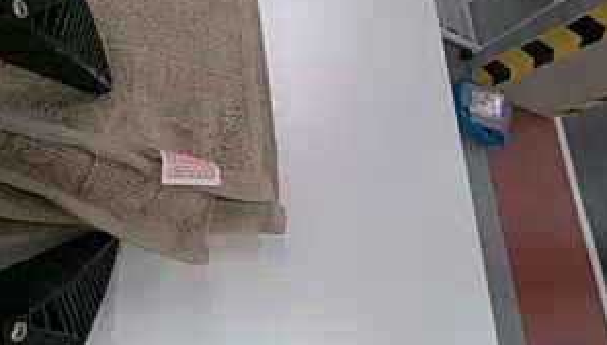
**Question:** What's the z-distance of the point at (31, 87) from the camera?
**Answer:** about 185 mm

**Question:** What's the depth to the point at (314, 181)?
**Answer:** about 281 mm

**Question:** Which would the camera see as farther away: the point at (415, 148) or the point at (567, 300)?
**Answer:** the point at (567, 300)

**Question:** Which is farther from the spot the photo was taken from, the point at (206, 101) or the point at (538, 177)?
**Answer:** the point at (538, 177)

